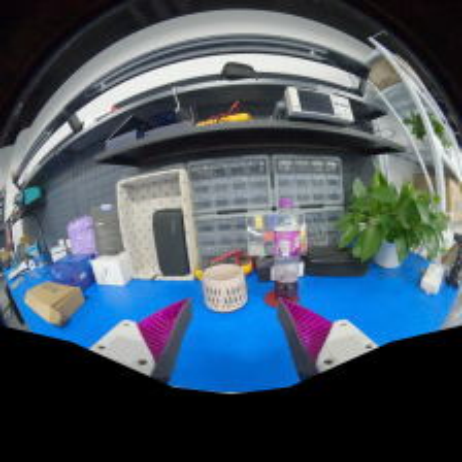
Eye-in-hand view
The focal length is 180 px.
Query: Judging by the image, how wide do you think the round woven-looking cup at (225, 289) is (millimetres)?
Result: 84
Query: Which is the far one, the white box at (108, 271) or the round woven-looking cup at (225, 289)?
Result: white box
